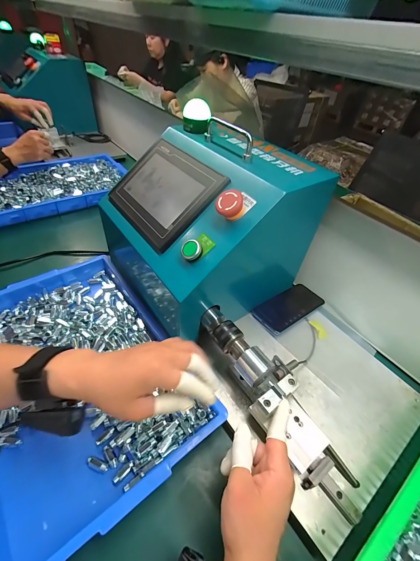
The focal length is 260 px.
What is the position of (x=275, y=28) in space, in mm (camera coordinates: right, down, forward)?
(91, -351, 365)

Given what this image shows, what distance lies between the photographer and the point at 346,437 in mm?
379

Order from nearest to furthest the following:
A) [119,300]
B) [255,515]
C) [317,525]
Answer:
[255,515]
[317,525]
[119,300]

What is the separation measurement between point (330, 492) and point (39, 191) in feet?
3.21

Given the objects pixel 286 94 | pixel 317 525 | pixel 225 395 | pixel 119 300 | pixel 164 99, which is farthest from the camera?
pixel 286 94

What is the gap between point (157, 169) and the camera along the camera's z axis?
1.500 feet

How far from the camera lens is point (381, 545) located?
0.782 feet

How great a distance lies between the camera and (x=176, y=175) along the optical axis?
1.419ft

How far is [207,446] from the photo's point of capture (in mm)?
378

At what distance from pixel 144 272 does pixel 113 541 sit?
431 mm

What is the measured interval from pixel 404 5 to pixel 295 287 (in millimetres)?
487

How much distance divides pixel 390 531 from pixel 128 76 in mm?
2342

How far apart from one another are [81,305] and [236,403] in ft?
1.15

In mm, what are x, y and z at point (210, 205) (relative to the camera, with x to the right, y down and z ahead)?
(1, -110, 385)

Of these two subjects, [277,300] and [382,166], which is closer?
[277,300]

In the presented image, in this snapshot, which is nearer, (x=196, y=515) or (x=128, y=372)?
(x=128, y=372)

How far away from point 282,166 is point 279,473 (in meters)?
0.40

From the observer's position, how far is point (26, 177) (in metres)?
0.84

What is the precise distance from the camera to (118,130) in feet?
3.79

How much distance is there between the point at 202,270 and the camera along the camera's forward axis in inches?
14.00

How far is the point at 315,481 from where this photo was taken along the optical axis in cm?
32.2

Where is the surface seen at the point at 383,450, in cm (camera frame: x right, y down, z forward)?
(25.0, 24.4, 37.6)

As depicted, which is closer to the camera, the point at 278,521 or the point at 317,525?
the point at 278,521
